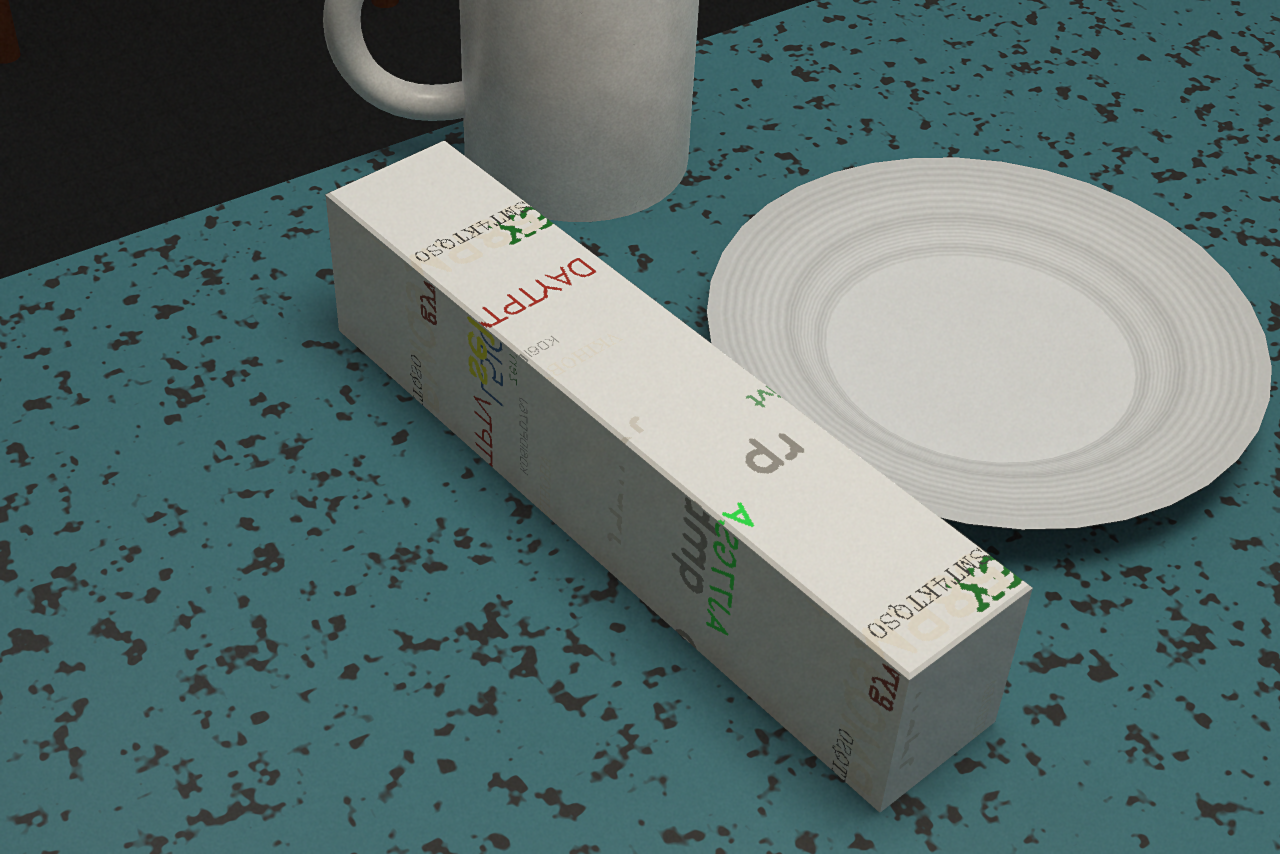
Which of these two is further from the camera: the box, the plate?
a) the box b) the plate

b

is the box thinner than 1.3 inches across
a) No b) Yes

a

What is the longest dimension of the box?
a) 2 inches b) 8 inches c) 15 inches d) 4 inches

b

